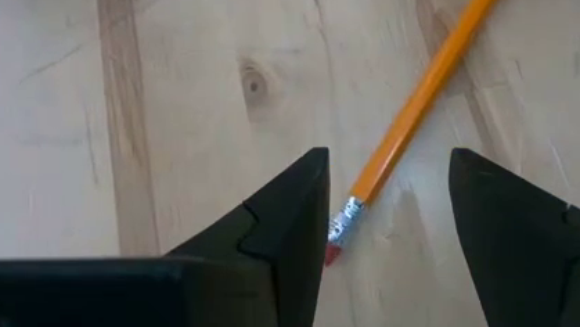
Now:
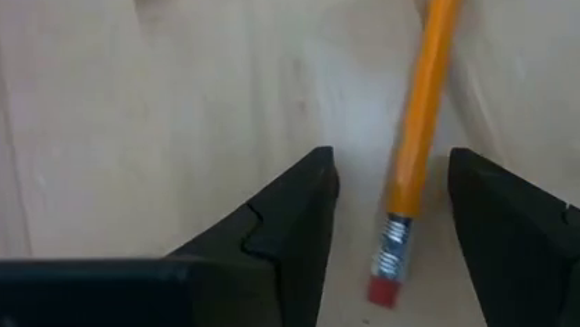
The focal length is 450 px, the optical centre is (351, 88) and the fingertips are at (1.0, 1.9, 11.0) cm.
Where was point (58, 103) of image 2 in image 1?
[190, 186]
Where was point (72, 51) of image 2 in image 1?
[200, 145]
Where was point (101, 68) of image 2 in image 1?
[222, 158]
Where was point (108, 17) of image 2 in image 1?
[227, 117]
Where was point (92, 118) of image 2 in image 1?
[214, 198]
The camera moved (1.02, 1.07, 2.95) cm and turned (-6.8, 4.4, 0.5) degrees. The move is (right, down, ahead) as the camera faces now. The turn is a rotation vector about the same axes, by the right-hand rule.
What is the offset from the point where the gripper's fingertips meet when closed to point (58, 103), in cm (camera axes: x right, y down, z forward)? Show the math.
Match in image 1: (190, 186)
Lens distortion: small
Without the rotation = (190, 186) rotated by (6.8, -4.4, -0.5) degrees = (154, 135)
Shift in x = 154 - 58 = 96 px
Pixels from centre = 154 - 351 = -197 px
Depth = (focal length × move right - pixels from centre × move ahead) / shift = (450 × 1.02 - (-197) × 2.95) / 96 = (459 - (-581.15)) / 96 = 1040.15 / 96 = 10.8 cm
Right of the camera = (x - centre x) × depth / focal length = (58 - 351) × 10.8 / 450 = -7.0 cm
Down from the camera = (y - centre y) × depth / focal length = (103 - 88) × 10.8 / 450 = 0.4 cm
Offset = (right, down, depth) - fingertips = (-7.0, 0.4, 10.8) - (1.0, 1.9, 11.0) = (-8.0, -1.5, -0.2) cm
If I closed now, would that point be between the fingertips? no
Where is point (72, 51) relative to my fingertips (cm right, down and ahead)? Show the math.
Match in image 1: (200, 145)
Lens distortion: small
Without the rotation = (200, 145) rotated by (6.8, -4.4, -0.5) degrees = (162, 94)
Shift in x = 162 - 72 = 90 px
Pixels from centre = 162 - 351 = -189 px
Depth = (focal length × move right - pixels from centre × move ahead) / shift = (450 × 1.02 - (-189) × 2.95) / 90 = (459 - (-557.55)) / 90 = 1016.55 / 90 = 11.3 cm
Right of the camera = (x - centre x) × depth / focal length = (72 - 351) × 11.3 / 450 = -7.0 cm
Down from the camera = (y - centre y) × depth / focal length = (51 - 88) × 11.3 / 450 = -0.9 cm
Offset = (right, down, depth) - fingertips = (-7.0, -0.9, 11.3) - (1.0, 1.9, 11.0) = (-8.0, -2.8, 0.3) cm
If I closed now, would that point be between the fingertips? no
